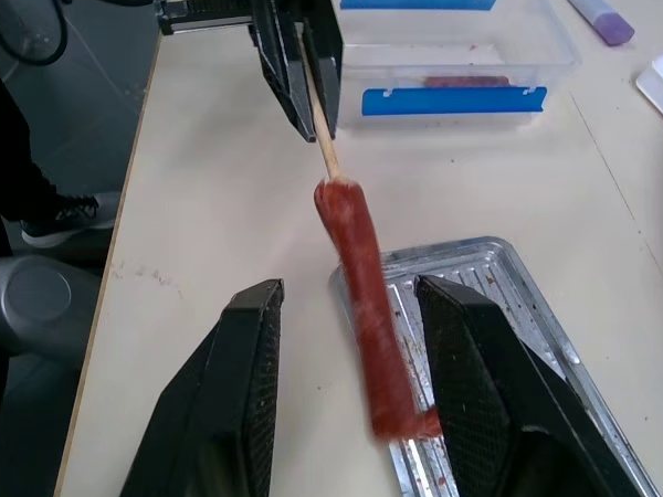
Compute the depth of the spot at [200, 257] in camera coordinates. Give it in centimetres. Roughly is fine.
30
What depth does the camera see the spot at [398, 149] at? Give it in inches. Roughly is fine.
15
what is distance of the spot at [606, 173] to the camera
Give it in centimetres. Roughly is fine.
38
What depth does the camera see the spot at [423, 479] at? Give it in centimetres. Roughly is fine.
23
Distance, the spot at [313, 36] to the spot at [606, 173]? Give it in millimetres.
321
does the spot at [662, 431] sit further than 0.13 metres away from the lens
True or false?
True.
